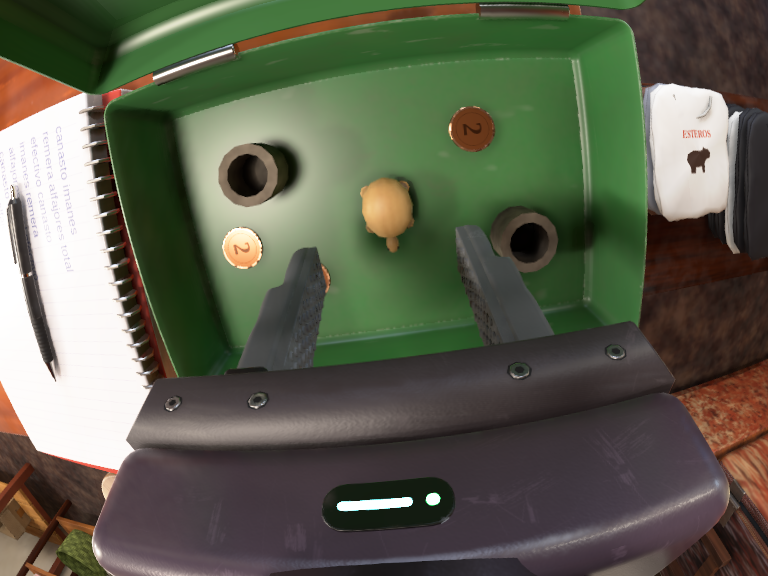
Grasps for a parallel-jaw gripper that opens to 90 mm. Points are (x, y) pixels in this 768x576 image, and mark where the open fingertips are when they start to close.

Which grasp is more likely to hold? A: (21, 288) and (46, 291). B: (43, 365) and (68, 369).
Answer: A

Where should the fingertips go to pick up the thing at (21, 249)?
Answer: [[15, 269], [41, 264]]

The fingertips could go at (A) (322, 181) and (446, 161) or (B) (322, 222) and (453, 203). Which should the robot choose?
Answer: B

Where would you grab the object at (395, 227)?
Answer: [[344, 218], [432, 208]]

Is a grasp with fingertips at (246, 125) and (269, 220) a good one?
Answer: Yes

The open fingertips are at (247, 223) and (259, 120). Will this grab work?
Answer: Yes

